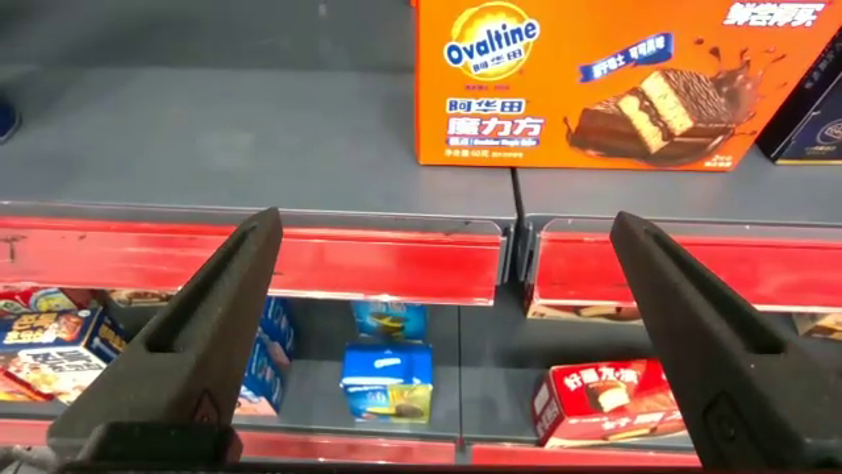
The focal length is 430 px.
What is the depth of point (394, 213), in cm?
23.0
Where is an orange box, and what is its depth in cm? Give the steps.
Pixel: (638, 84)
Edges: (417, 85), (795, 85)
Size in pixels = 795 - 417 = 378 px
Actual size ≈ 18.2 cm
Depth = focal length * actual size / size in pixels = 430 * 18.2 / 378 = 20.7 cm
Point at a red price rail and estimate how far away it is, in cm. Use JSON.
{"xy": [753, 217], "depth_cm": 22.6}
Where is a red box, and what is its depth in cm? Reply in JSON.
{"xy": [603, 402], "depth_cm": 46.8}
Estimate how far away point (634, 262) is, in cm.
11.1
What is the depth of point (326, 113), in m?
0.284
